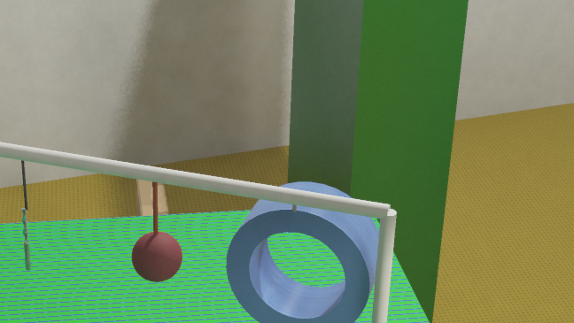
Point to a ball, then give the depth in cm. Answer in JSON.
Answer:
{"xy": [157, 257], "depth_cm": 86.8}

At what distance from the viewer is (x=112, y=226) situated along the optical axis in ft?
4.99

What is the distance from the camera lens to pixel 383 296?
0.84 meters

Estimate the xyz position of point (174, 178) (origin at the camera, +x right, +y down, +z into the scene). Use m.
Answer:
(-0.084, 0.013, 0.847)

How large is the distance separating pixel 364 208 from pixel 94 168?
0.21 m

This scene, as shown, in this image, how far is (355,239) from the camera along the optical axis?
0.84 metres

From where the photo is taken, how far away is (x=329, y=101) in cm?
227.5

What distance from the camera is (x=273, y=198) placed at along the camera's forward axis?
32.71 inches

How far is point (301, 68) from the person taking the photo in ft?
8.38

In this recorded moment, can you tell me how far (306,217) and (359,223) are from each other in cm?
4.5

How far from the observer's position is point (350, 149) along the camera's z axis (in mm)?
2119

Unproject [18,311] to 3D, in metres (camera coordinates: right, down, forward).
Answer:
(-0.316, 0.177, 1.330)

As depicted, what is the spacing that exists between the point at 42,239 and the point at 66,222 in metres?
0.05

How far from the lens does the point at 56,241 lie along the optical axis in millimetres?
1479
